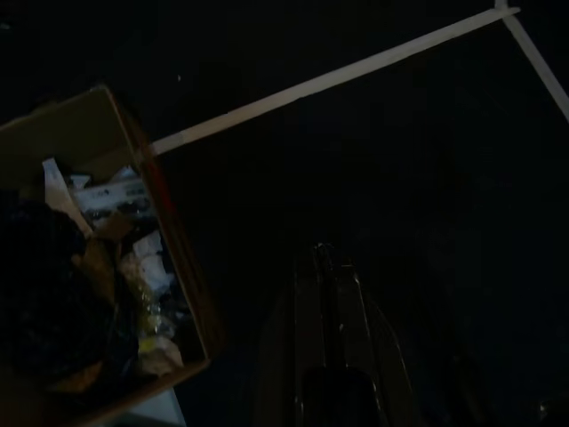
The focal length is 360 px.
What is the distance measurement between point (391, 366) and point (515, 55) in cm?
85.9

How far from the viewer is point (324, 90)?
701 millimetres

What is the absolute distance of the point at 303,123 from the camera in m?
0.686

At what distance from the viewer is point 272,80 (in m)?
0.710

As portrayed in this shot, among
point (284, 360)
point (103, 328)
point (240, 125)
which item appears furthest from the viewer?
point (240, 125)

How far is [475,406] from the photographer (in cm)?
53.5

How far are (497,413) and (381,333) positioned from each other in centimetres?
66.7

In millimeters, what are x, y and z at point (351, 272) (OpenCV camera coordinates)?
(15, 14, 85)

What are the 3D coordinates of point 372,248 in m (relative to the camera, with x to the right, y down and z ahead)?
(0.152, 0.062, 0.634)

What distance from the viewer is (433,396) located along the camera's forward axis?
591 millimetres

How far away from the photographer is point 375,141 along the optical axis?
67.6 cm

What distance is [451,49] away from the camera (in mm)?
725

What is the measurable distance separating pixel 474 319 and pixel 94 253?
23.73 inches

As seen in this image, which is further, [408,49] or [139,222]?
[408,49]

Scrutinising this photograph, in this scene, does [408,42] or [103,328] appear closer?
[103,328]

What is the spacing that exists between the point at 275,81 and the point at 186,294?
0.458m

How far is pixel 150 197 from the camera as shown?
47.5 centimetres

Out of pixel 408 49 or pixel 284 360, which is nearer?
pixel 284 360

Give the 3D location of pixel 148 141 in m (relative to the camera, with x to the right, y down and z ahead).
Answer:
(-0.258, -0.133, 0.665)

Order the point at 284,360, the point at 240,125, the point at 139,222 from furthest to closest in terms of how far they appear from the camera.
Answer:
the point at 240,125
the point at 139,222
the point at 284,360

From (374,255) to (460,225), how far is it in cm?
16.5

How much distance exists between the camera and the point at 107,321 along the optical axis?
45.2 cm

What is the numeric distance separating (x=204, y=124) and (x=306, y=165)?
0.703ft
